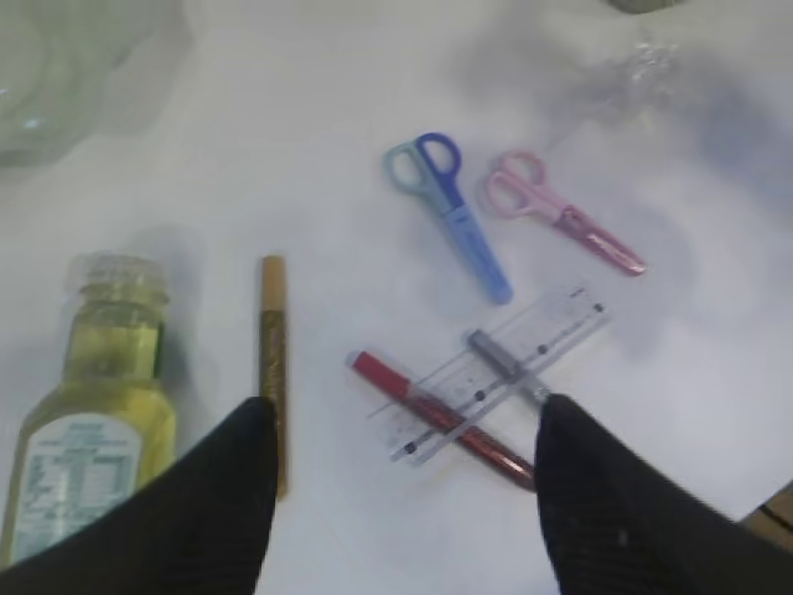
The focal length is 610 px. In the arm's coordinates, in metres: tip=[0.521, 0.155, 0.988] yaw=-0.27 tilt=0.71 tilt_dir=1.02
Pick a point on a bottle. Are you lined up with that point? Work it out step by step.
Bottle: at (94, 443)
Where the gripper would land if lowered vertically: (303, 456)
Gap right in the image ~ -0.091 m
Gap up in the image ~ 0.003 m
Image right, in the arm's axes = (cos(yaw), sin(yaw)) = (cos(-0.27), sin(-0.27)) = (0.964, -0.267)
Image up, in the arm's axes = (-sin(yaw), cos(yaw)) = (0.267, 0.964)
Move = gap right * image right + gap up * image up = -0.091 * (0.964, -0.267) + 0.003 * (0.267, 0.964) = (-0.087, 0.027) m
New position = tip + move = (0.521, 0.155) + (-0.087, 0.027) = (0.434, 0.182) m
Length of the move = sqrt((-0.087)**2 + 0.027**2) = 0.091 m
Lined up (within 0.02 m)? 0.091 >= 0.02, so no
